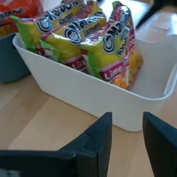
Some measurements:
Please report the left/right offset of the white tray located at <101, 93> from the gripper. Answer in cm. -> Estimate: 2.2 centimeters left.
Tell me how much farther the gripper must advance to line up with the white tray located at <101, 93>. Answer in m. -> About 0.066 meters.
